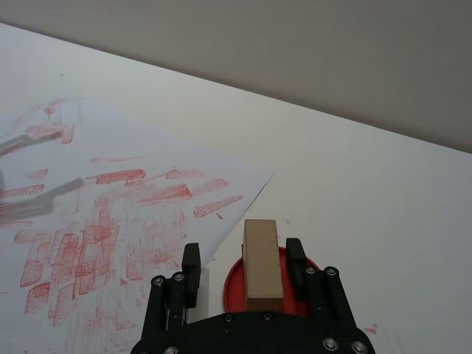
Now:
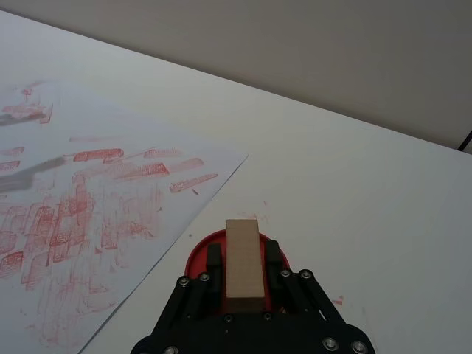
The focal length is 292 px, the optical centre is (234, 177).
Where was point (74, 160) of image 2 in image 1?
[97, 182]
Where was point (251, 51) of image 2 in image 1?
[273, 63]
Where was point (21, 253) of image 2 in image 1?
[48, 284]
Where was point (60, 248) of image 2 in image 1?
[85, 279]
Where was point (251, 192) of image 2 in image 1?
[278, 216]
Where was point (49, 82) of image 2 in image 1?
[70, 100]
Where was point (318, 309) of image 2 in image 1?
on the gripper
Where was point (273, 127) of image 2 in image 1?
[297, 144]
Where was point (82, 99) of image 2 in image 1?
[102, 117]
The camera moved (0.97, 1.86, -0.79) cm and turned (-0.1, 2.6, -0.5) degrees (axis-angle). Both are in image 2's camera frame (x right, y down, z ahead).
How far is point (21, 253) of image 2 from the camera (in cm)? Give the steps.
Match in image 1: (48, 284)
Lens distortion: small
With the camera's turn undone = (48, 284) rotated by (0.1, -2.6, 0.5) degrees = (28, 285)
Parallax in y = 285 - 253 = 32 px
Pixels from centre = 285 - 177 = 108 px
Depth = (focal length * move down - pixels from centre * move ahead) / parallax = (292 * 1.86 - 108 * (-0.79)) / 32 = (543.12 - (-85.32)) / 32 = 628.44 / 32 = 19.6 cm
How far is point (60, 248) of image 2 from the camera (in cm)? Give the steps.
Match in image 1: (85, 279)
Lens distortion: small
With the camera's turn undone = (85, 279) rotated by (0.1, -2.6, 0.5) degrees = (67, 280)
Parallax in y = 280 - 248 = 32 px
Pixels from centre = 280 - 177 = 103 px
Depth = (focal length * move down - pixels from centre * move ahead) / parallax = (292 * 1.86 - 103 * (-0.79)) / 32 = (543.12 - (-81.37)) / 32 = 624.49 / 32 = 19.5 cm
